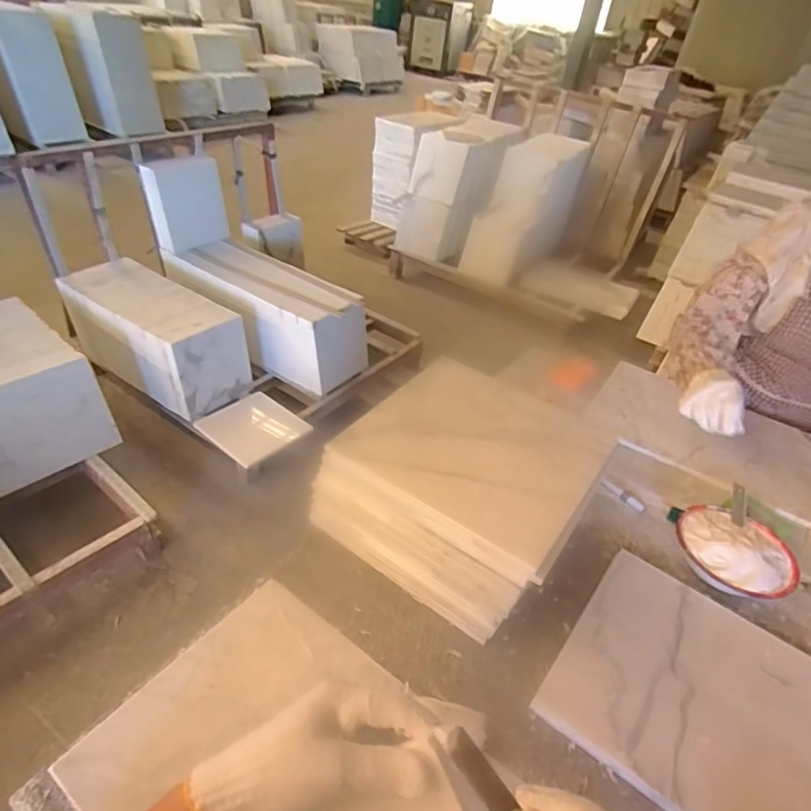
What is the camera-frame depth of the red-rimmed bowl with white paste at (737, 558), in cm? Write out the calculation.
Opposite edges: (675, 529), (799, 582)
Real size across the view ≈ 20.3 cm
Apparent size = √((799 − 675)² + (582 − 529)²) = 135 px
Focal length ≈ 520 px
Depth = focal length × real size / apparent size = 520 × 20.3 / 135 = 78.2 cm
